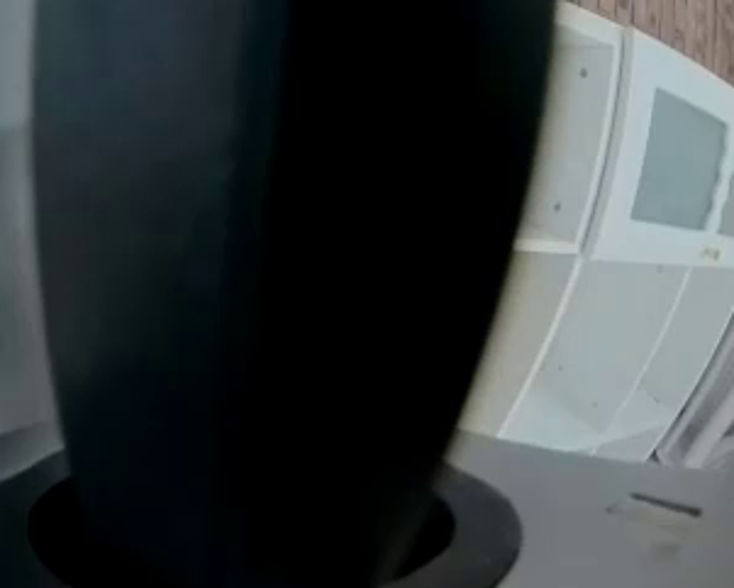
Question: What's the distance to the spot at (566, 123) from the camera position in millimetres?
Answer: Maybe 486 millimetres.

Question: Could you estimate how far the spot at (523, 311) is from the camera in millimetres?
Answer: 618 millimetres, roughly.

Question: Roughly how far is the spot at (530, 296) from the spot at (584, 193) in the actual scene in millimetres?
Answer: Somewhere around 184 millimetres.

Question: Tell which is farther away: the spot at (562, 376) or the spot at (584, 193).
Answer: the spot at (562, 376)

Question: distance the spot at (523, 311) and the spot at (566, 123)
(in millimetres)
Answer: About 290 millimetres apart.

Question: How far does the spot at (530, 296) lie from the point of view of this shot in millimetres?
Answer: Approximately 604 millimetres.

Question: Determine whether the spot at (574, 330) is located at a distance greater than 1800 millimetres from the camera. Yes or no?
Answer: no

